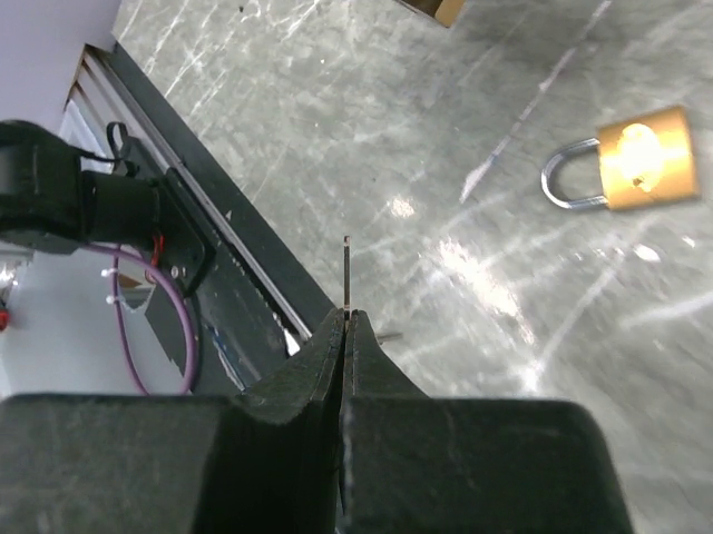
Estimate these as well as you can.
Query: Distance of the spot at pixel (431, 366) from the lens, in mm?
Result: In camera coordinates, the spot at pixel (431, 366) has a depth of 241 mm.
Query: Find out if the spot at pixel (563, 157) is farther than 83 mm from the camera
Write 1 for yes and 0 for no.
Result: 1
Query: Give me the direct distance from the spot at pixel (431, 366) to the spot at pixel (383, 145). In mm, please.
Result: As the crow flies, the spot at pixel (431, 366) to the spot at pixel (383, 145) is 134 mm.
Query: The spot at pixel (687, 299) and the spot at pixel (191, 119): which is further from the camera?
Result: Ranking the spot at pixel (687, 299) and the spot at pixel (191, 119) by depth, the farther comes out as the spot at pixel (191, 119).
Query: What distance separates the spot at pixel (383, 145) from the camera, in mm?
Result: The photo places the spot at pixel (383, 145) at a depth of 268 mm.
